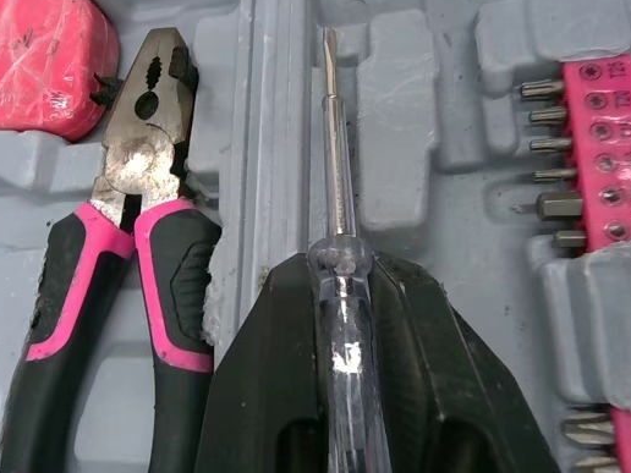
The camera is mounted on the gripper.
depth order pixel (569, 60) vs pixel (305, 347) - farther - Pixel (569, 60).
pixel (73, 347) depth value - 0.120 m.
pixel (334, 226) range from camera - 0.107 m.
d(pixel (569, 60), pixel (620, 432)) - 0.080 m.
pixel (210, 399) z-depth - 0.062 m.
